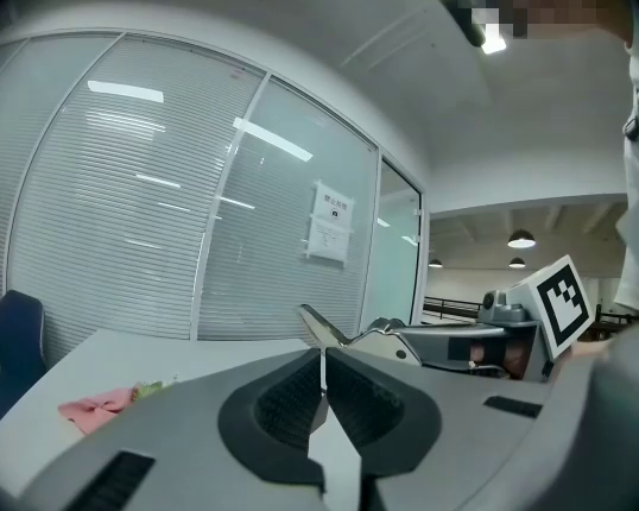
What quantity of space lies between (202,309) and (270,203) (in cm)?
61.9

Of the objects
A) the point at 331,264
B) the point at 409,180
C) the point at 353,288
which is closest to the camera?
the point at 331,264

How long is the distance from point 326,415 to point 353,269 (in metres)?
0.978

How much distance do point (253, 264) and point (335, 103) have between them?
4.487ft

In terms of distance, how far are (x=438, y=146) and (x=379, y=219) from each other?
5.955 feet

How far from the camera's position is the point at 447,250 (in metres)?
4.919

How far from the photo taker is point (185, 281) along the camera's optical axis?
2.220ft

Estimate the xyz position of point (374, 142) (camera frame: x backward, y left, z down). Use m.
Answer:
(-1.414, -0.482, -1.009)

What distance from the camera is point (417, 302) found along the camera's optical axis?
1871 mm

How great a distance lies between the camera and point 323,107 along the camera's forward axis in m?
1.130

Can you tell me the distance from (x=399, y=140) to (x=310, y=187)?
1410mm

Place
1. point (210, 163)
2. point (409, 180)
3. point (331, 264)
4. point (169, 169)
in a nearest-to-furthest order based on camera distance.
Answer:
point (169, 169) → point (210, 163) → point (331, 264) → point (409, 180)

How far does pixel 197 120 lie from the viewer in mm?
684

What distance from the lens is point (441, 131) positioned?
1969 mm

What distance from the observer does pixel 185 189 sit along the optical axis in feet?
2.229

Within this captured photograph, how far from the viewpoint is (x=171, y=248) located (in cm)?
64.7

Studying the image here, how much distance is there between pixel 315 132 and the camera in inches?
42.93

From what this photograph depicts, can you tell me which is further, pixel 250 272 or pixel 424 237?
pixel 424 237

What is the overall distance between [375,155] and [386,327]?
5.540ft

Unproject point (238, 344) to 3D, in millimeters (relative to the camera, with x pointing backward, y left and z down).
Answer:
(-745, 383, 412)

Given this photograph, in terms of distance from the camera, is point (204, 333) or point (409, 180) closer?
point (204, 333)

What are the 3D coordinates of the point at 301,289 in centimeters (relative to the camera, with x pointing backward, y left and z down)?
(-101.4, 10.6, 19.4)

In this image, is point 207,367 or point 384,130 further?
point 384,130
